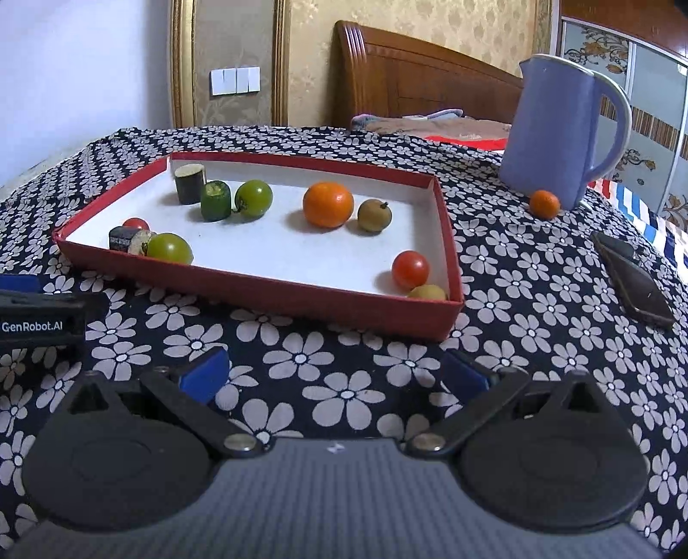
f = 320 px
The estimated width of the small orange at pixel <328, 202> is 4 cm.
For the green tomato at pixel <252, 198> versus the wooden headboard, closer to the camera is the green tomato.
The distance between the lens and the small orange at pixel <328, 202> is 26 cm.
